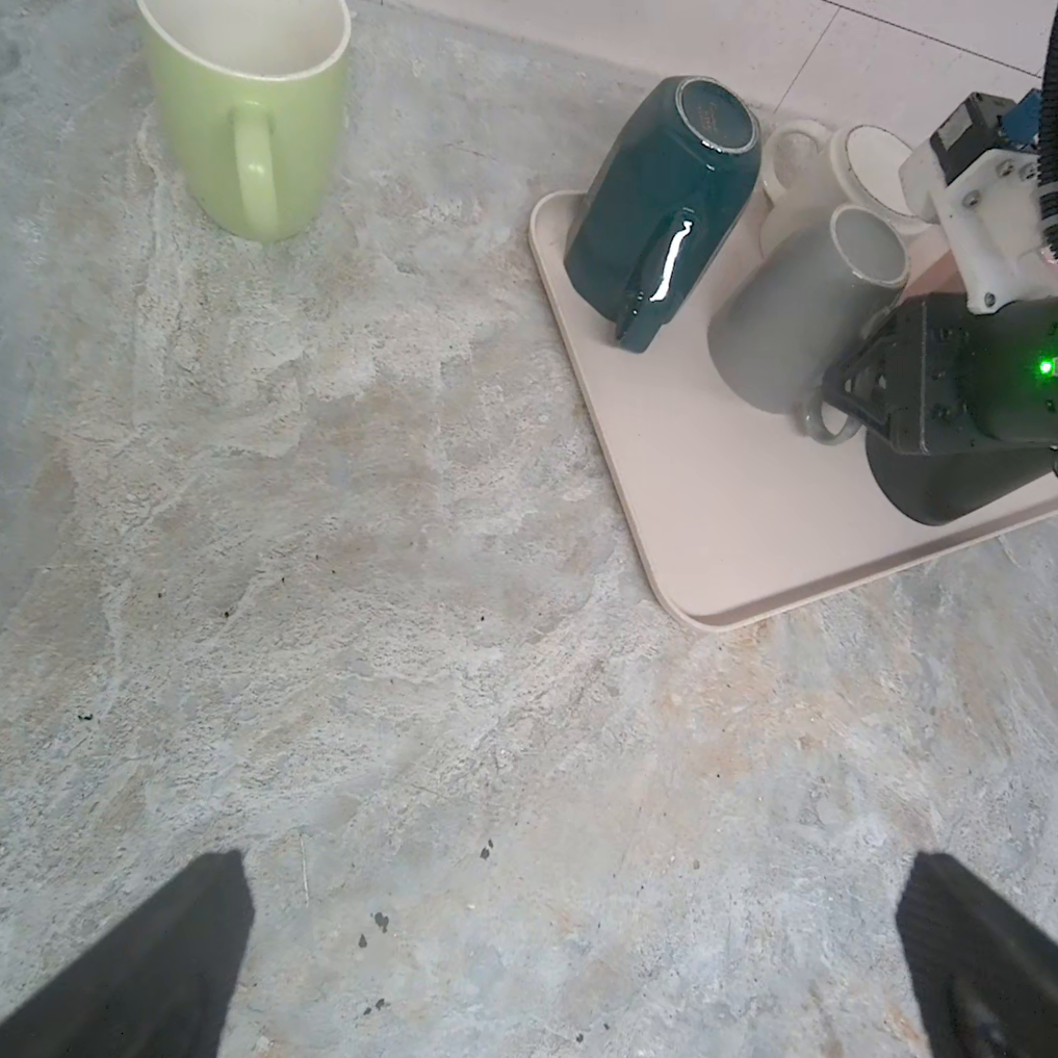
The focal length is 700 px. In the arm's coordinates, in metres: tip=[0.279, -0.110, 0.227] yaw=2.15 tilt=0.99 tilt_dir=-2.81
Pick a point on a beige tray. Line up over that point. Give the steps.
Beige tray: at (765, 522)
Going straight down, the gripper lands at: (386, 865)
Error right in the picture: about 0.194 m
Error up in the picture: about 0.163 m
Picture right, in the arm's axes = (cos(yaw), sin(yaw)) = (cos(2.15), sin(2.15)) = (-0.547, 0.837)
Picture up, in the arm's axes = (-sin(yaw), cos(yaw)) = (-0.837, -0.547)
Move = error right * picture right + error up * picture up = 0.194 * (-0.547, 0.837) + 0.163 * (-0.837, -0.547) = (-0.243, 0.073) m
New position = tip + move = (0.279, -0.110) + (-0.243, 0.073) = (0.036, -0.037) m
Length of the move = sqrt((-0.243)^2 + 0.073^2) = 0.254 m
Lined up to begin with (within 0.02 m)? 0.254 >= 0.02, so no
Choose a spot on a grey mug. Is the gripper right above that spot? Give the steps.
Grey mug: at (827, 284)
Going straight down, the gripper lands at: (386, 865)
Error right in the picture: about 0.176 m
Error up in the picture: about 0.243 m
Picture right, in the arm's axes = (cos(yaw), sin(yaw)) = (cos(2.15), sin(2.15)) = (-0.547, 0.837)
Picture up, in the arm's axes = (-sin(yaw), cos(yaw)) = (-0.837, -0.547)
Move = error right * picture right + error up * picture up = 0.176 * (-0.547, 0.837) + 0.243 * (-0.837, -0.547) = (-0.300, 0.014) m
New position = tip + move = (0.279, -0.110) + (-0.300, 0.014) = (-0.021, -0.096) m
Length of the move = sqrt((-0.300)^2 + 0.014^2) = 0.300 m
Lined up (within 0.02 m)? 0.300 >= 0.02, so no
